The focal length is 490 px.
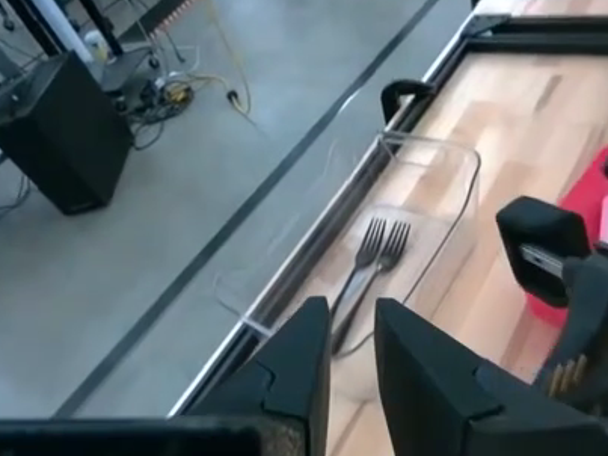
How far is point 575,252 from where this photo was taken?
10.18 inches

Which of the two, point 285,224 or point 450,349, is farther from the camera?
point 285,224

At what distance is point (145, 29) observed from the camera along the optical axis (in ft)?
12.855

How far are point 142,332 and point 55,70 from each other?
1369 mm

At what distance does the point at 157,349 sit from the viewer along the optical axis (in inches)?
67.41

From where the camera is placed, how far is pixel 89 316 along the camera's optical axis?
6.359 ft

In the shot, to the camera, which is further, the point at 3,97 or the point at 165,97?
the point at 165,97

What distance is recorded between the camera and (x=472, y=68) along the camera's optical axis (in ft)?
2.412

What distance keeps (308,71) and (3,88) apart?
1.513m

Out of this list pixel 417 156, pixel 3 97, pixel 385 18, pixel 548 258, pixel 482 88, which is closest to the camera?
pixel 548 258

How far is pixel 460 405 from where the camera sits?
0.062m

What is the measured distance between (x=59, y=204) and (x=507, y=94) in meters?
2.274

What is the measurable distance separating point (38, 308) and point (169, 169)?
34.56 inches

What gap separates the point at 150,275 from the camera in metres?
1.985

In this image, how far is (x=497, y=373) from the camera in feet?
0.229

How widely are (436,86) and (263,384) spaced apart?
71.3 cm

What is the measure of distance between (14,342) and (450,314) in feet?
6.674

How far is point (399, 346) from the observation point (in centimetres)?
8.3

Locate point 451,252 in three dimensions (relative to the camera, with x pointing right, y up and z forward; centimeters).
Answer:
(15.9, -2.7, 52.4)

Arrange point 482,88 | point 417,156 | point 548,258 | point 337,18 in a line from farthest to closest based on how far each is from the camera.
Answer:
point 337,18 > point 482,88 > point 417,156 > point 548,258

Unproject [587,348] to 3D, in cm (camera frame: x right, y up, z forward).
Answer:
(12.2, -5.2, 20.7)

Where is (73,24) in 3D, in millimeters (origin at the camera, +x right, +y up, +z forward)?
(-1724, 1516, 3650)

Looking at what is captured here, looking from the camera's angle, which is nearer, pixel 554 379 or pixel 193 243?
pixel 554 379
